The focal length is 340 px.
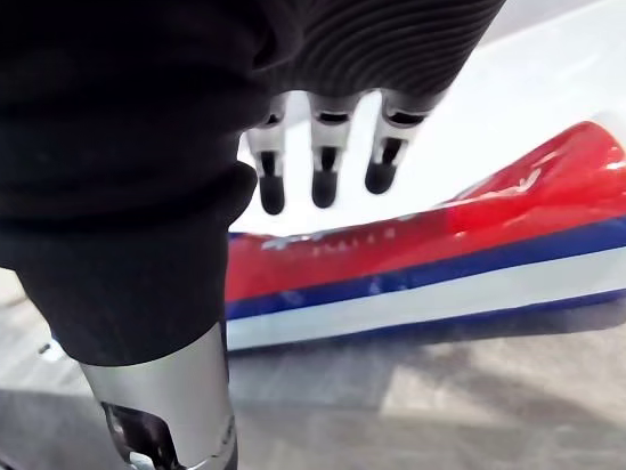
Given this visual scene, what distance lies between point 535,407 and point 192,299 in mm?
107

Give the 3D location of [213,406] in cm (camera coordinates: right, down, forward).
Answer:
(-2.1, 3.7, 7.3)

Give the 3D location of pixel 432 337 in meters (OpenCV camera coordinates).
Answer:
(0.048, 0.041, 0.135)

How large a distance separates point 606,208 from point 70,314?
0.433 ft

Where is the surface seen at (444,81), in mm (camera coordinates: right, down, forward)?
(31, -36, 82)

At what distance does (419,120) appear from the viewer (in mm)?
108

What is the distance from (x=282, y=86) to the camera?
7.7 centimetres

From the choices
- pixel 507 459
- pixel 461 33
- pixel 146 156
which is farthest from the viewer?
pixel 507 459

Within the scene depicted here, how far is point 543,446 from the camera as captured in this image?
0.316 feet

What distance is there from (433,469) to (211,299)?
3.65 inches

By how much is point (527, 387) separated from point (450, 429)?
2.8 cm

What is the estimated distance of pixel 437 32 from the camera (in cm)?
6.2

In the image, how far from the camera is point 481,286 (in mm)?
105

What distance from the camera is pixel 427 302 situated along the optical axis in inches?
4.30

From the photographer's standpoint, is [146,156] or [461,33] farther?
[461,33]

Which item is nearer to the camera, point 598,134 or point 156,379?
point 156,379

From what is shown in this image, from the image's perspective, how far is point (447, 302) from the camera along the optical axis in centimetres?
10.8

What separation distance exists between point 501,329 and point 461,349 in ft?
0.056

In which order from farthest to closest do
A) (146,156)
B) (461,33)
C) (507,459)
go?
(507,459)
(461,33)
(146,156)

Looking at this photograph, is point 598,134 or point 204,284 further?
point 598,134

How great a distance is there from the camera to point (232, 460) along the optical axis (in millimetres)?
87

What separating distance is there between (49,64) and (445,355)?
135 millimetres

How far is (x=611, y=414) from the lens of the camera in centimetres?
9.4
